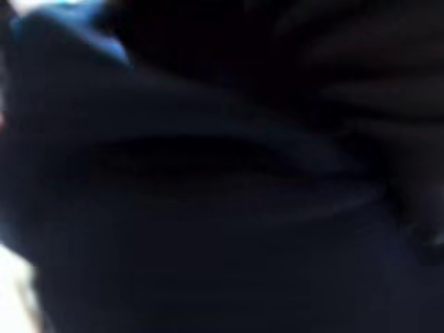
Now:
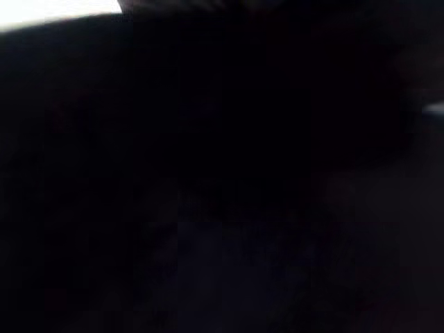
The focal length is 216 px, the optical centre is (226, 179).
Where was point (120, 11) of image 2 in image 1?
out of view
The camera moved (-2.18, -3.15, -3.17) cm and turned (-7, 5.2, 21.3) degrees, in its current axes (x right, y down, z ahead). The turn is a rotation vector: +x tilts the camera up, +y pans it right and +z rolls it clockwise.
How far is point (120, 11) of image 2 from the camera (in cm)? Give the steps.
Match in image 1: out of view, so can't triangulate
Depth by eye ≈ 5.6 cm
